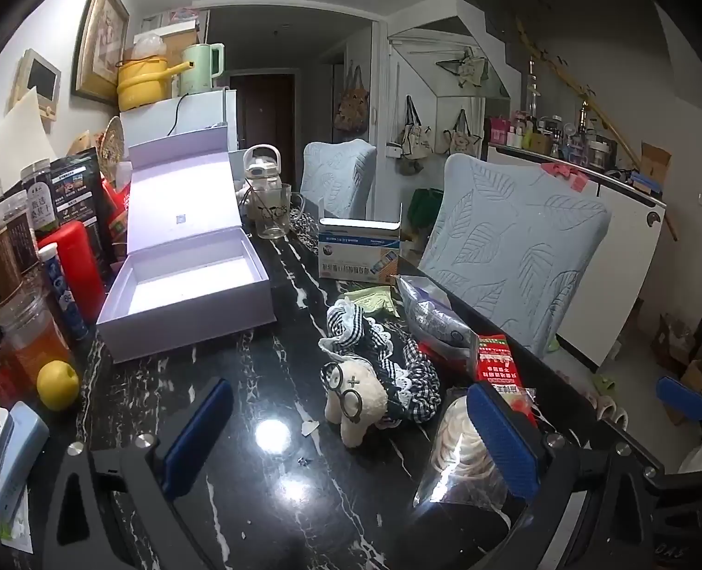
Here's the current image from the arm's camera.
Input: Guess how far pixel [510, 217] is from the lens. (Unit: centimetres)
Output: Pixel [510, 217] sits about 54.9 cm away.
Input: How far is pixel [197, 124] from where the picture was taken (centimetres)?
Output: It's roughly 87.8 cm from the lens.
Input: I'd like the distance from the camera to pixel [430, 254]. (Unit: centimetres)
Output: It's 71.7 cm away.
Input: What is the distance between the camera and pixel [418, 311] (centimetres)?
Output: Looks like 26.2 cm.
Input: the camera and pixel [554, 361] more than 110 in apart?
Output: no
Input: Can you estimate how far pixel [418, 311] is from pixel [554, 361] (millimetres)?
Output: It's about 1475 mm.
